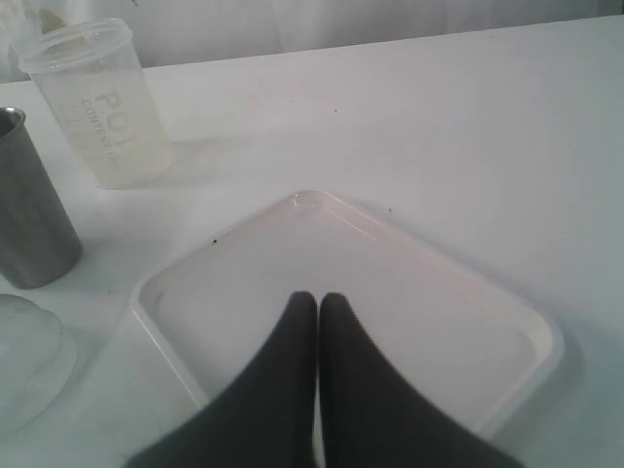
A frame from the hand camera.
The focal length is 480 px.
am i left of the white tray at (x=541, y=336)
yep
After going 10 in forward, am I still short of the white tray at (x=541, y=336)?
nope
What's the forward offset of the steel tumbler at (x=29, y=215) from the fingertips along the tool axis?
roughly 234 mm
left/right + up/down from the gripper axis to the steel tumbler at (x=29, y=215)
left by 205 mm / down by 52 mm
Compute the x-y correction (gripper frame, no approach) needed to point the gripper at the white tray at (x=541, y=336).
right by 133 mm / down by 90 mm
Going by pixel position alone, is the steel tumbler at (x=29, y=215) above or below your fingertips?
above
